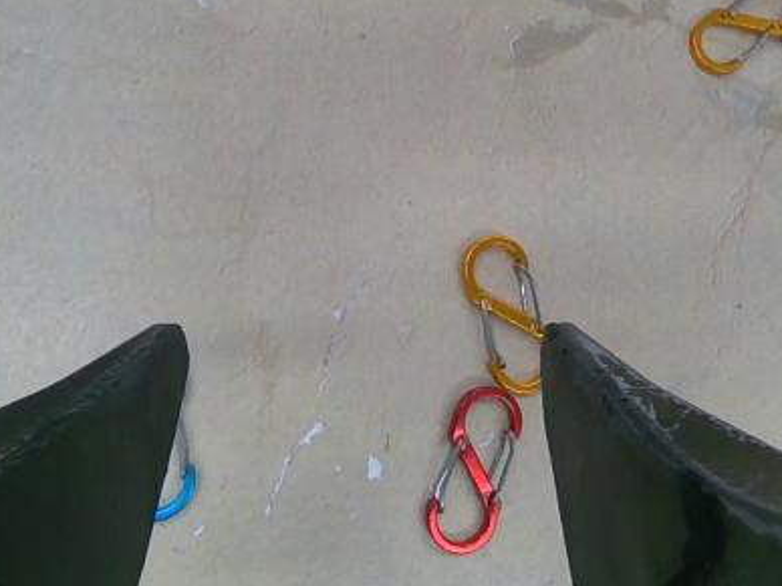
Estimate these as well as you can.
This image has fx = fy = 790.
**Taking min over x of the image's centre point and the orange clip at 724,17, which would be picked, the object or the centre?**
The centre

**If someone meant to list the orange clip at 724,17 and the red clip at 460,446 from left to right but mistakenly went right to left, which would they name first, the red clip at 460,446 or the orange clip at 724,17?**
The orange clip

